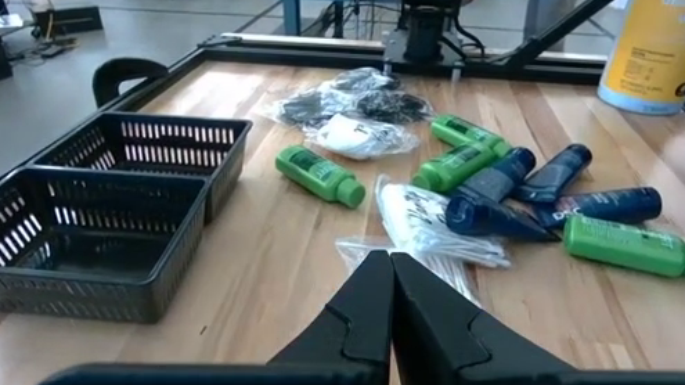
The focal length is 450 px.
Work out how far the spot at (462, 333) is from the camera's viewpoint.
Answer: Approximately 0.065 m.
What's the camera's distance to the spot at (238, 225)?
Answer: Somewhere near 0.392 m.
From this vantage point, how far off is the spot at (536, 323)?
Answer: Depth: 0.302 m.
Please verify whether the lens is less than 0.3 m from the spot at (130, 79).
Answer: Nope
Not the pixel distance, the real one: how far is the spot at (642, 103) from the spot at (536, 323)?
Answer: Approximately 0.469 m.
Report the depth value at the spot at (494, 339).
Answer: 0.063 m, roughly.
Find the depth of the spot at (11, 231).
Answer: It's roughly 0.339 m from the lens.
